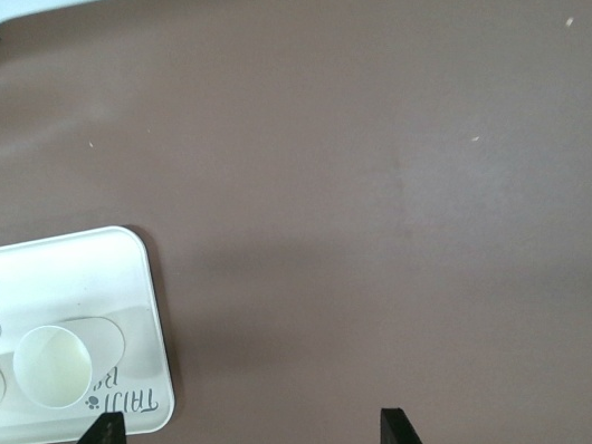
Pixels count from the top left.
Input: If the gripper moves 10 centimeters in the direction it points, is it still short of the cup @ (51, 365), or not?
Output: yes
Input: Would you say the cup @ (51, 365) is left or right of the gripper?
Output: left
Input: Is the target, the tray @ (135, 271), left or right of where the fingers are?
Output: left
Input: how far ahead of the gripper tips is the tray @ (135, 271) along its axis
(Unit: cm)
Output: 28.8
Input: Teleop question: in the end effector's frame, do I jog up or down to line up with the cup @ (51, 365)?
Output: down
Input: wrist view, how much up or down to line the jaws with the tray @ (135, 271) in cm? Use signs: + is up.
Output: 1.5
